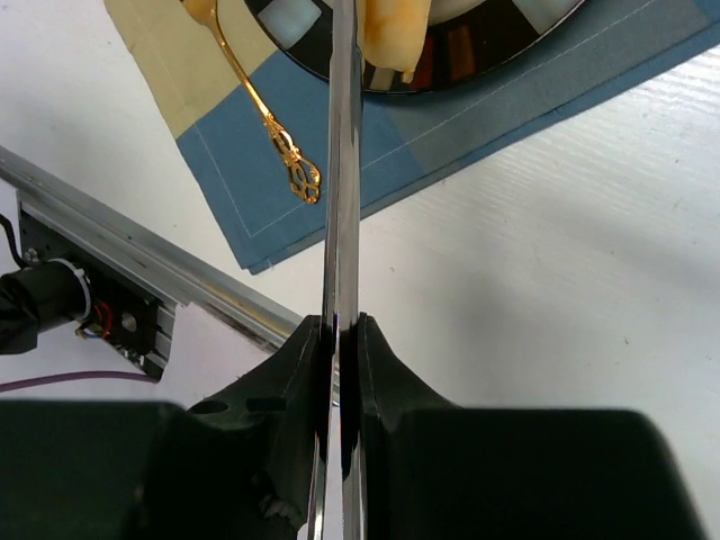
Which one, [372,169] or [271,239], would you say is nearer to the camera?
[372,169]

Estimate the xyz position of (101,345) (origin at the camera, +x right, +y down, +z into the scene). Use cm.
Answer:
(-28.5, 7.6, 48.2)

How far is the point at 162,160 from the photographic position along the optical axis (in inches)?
13.75

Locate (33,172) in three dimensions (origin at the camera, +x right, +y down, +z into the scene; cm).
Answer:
(-33.1, -10.5, 44.0)

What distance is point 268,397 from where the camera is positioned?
7.9cm

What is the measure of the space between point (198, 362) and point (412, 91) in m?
0.307

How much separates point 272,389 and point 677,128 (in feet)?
0.701

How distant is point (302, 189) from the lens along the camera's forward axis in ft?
0.970

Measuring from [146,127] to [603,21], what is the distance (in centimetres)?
31.6

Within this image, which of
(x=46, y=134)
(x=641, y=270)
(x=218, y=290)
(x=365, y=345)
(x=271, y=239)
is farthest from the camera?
(x=46, y=134)

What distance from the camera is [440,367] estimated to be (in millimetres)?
293

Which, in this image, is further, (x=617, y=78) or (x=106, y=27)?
(x=106, y=27)

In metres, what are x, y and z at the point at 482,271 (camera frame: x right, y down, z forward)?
(0.071, -0.003, 0.259)

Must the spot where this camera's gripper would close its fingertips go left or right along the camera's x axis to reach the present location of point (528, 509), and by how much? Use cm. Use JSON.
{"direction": "right", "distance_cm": 1.8}

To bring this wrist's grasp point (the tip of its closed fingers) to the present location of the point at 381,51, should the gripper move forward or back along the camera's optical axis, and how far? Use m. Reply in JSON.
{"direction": "forward", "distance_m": 0.029}

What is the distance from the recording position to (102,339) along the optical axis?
0.467 meters

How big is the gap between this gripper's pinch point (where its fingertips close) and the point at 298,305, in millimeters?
188

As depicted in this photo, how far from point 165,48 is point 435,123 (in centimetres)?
20.8

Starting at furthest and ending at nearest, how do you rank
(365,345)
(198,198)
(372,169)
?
(198,198)
(372,169)
(365,345)

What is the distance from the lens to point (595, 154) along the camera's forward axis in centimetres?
21.4

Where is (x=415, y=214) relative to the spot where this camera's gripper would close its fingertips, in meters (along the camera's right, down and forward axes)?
(0.040, -0.054, 0.117)

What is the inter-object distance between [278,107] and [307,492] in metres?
0.246

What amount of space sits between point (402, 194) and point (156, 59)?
0.691 feet

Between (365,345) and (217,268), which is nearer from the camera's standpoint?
(365,345)

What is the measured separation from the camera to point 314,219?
30.0 centimetres

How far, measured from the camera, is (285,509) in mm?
73

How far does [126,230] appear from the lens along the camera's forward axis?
40.4cm
